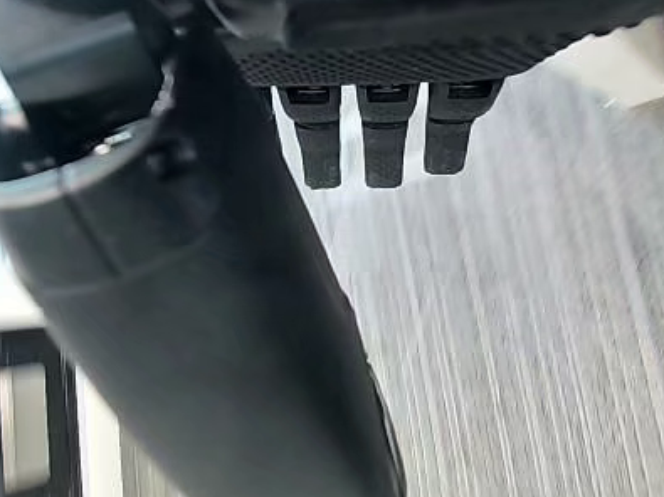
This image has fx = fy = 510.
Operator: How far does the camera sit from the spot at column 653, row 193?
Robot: 20.8 in
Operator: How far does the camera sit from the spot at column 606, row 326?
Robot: 22.4 in
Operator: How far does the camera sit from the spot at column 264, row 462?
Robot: 2.5 in
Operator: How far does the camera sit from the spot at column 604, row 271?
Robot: 22.3 in
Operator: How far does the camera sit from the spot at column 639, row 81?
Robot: 18.0 in
